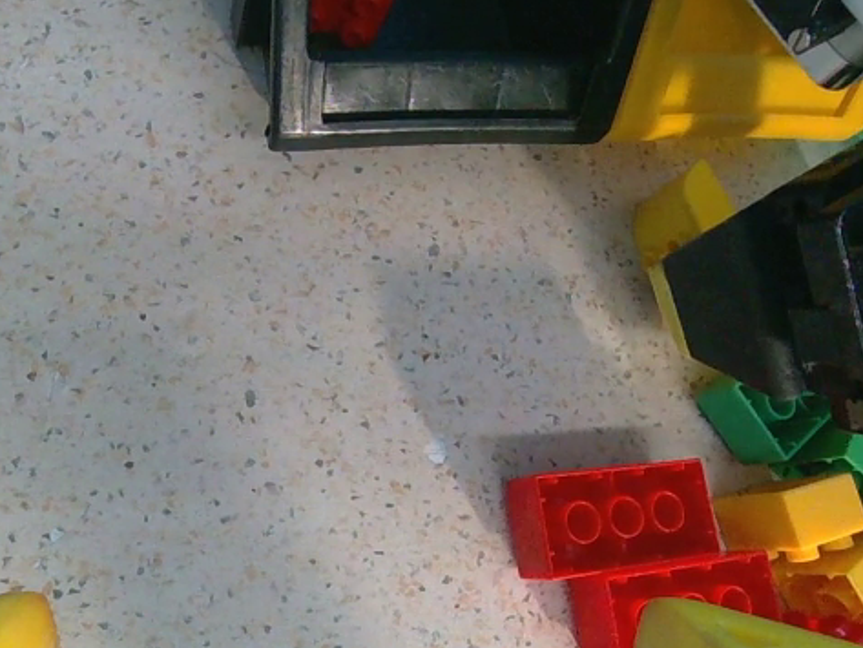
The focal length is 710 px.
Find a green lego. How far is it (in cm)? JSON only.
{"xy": [761, 429], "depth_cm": 24.3}
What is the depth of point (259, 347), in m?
0.227
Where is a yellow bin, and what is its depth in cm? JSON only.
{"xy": [712, 73], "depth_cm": 24.5}
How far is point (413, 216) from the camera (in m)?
0.253
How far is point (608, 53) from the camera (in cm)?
22.7
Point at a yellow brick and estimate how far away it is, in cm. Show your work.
Location: (794, 517)
Edges: (783, 481), (803, 561)
Size in pixels = √((803 - 783)² + (561 - 481)²) = 82 px
Actual size ≈ 2.6 cm
Depth = focal length · actual size / size in pixels = 710 · 2.6 / 82 = 22.5 cm
